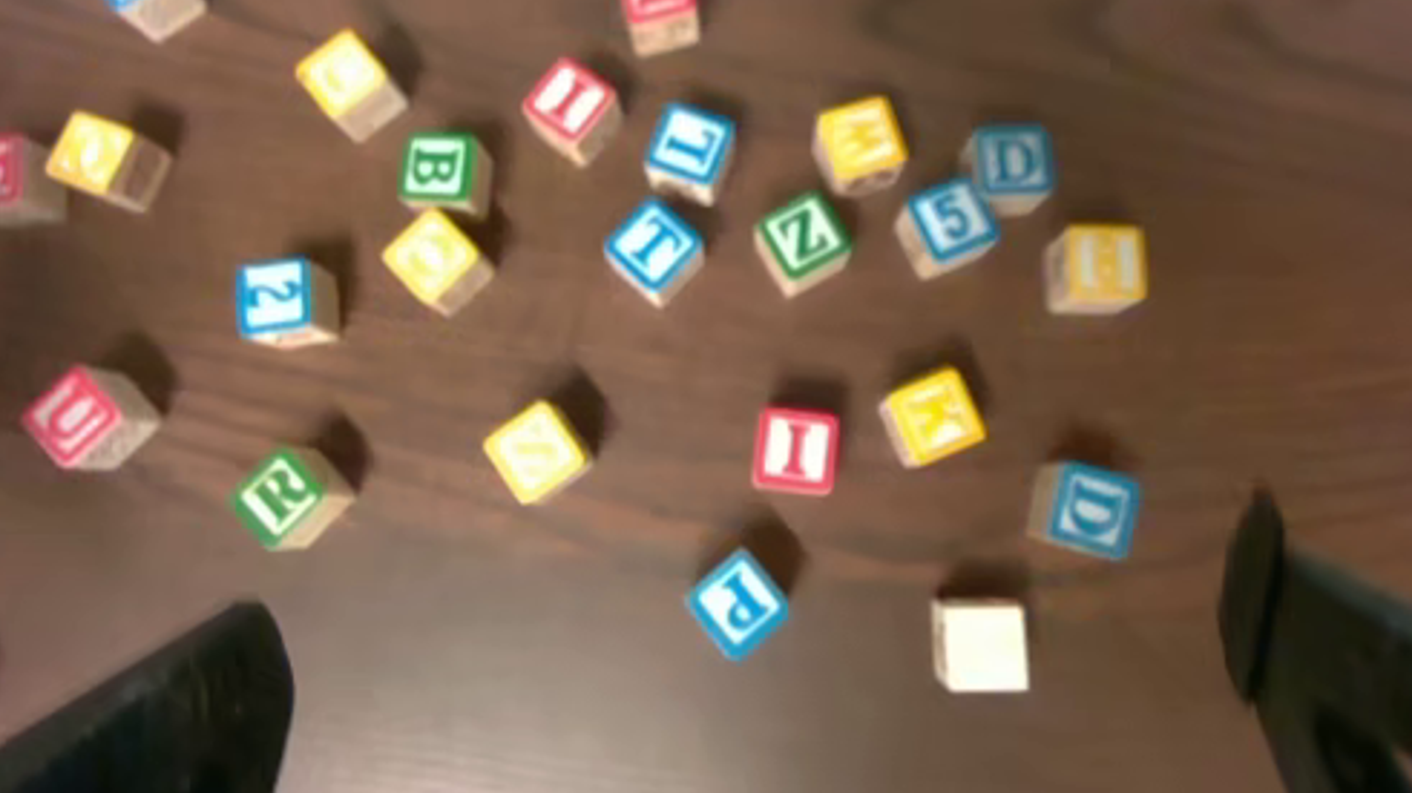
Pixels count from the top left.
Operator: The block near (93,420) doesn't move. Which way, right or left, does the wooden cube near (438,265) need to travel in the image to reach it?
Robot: left
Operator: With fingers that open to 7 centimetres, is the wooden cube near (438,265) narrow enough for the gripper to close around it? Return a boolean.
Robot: true
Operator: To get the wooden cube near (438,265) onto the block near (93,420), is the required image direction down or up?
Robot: down
